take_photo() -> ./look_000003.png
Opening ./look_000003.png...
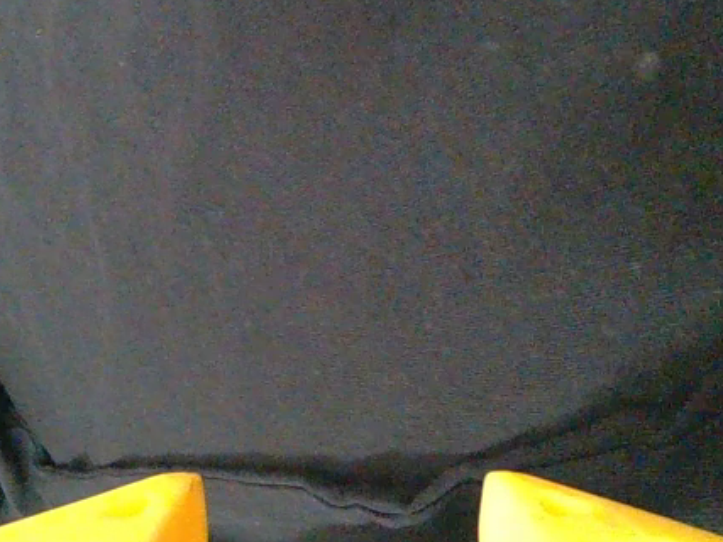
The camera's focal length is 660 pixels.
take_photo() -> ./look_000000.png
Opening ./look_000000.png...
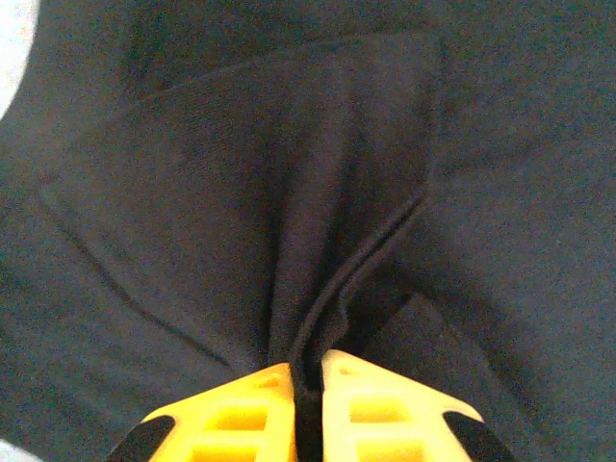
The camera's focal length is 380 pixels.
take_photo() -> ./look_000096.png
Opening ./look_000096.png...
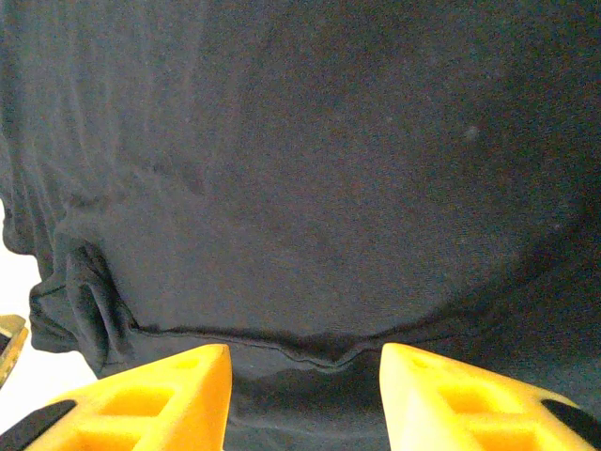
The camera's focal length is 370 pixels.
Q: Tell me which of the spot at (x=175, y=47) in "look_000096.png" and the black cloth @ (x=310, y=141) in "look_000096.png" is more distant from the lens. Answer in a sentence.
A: Looking at the spot at (x=175, y=47) in "look_000096.png" and the black cloth @ (x=310, y=141) in "look_000096.png", the one further back is the spot at (x=175, y=47) in "look_000096.png".
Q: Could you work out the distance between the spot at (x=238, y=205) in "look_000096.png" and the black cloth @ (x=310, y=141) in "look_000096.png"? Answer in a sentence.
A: The Euclidean distance from the spot at (x=238, y=205) in "look_000096.png" to the black cloth @ (x=310, y=141) in "look_000096.png" measures 6.0 centimeters.
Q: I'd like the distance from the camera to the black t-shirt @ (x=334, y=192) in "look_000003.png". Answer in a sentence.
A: The black t-shirt @ (x=334, y=192) in "look_000003.png" is at a depth of 15.4 centimeters.
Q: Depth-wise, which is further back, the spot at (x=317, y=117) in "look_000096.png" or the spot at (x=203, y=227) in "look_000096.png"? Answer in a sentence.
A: Of the spot at (x=317, y=117) in "look_000096.png" and the spot at (x=203, y=227) in "look_000096.png", the one sitting further away is the spot at (x=203, y=227) in "look_000096.png".
